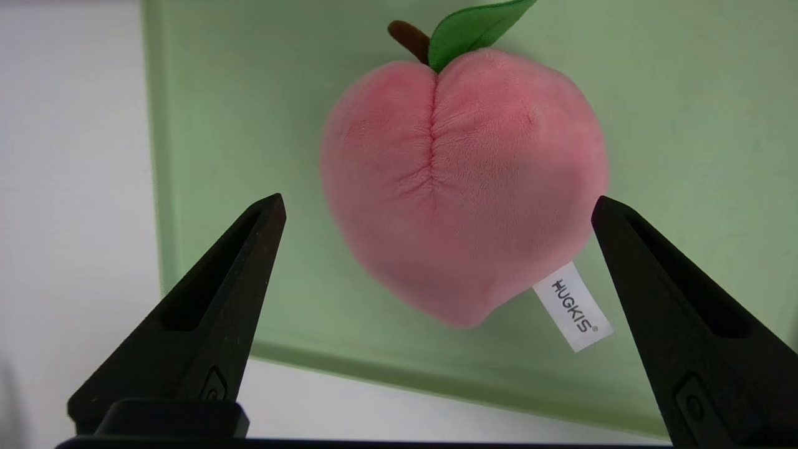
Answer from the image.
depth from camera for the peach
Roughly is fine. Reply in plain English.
The depth is 15 cm.
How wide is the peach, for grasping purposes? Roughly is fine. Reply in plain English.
Around 11 cm, I'd say.
